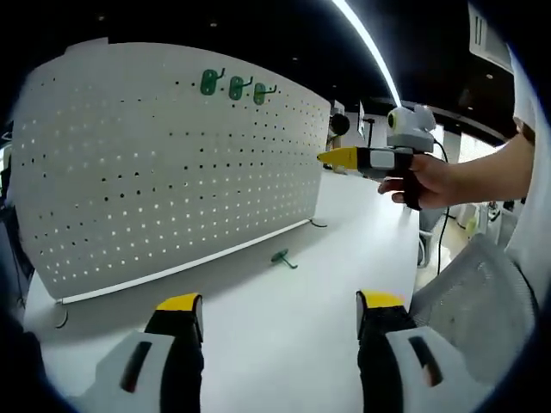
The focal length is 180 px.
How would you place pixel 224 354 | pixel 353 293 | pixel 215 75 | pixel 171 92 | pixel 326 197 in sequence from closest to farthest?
pixel 224 354 → pixel 171 92 → pixel 215 75 → pixel 353 293 → pixel 326 197

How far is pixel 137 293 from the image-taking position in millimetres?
208

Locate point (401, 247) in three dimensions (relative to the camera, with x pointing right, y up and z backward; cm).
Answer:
(37.2, -11.1, -44.7)

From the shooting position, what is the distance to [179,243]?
10.76 inches

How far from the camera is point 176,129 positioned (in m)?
0.212

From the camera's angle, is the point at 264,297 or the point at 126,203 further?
the point at 264,297

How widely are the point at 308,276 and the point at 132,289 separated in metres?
0.321

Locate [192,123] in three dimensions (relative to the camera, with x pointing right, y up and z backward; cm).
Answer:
(-12.5, 12.8, -22.5)

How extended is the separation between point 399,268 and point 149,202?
0.515 metres

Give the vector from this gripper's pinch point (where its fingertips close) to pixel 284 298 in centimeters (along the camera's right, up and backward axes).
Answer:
(1.3, -9.0, -14.1)

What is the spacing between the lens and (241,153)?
0.310 metres

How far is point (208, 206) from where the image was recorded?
0.297 metres

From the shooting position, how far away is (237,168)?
1.032 ft

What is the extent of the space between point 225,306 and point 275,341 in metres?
0.090

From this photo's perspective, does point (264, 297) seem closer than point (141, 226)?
No

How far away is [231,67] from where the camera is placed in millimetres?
225

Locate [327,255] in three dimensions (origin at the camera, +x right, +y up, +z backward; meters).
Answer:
(0.114, -0.102, -0.396)

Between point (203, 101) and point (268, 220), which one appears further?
point (268, 220)

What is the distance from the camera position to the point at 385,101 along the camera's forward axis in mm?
3753

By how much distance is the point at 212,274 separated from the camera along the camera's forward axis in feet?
0.968

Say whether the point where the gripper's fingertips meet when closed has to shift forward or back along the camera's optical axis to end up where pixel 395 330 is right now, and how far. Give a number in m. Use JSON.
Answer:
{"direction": "back", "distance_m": 0.068}

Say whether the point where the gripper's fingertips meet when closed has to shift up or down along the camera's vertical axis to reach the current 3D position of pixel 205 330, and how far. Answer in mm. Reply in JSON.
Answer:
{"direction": "down", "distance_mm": 108}

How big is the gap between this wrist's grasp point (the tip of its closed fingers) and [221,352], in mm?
142

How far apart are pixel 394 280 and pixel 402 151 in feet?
0.887

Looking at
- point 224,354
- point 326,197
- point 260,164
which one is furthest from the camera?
point 326,197

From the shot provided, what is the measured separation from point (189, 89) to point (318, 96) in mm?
344

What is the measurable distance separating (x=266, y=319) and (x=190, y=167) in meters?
0.249
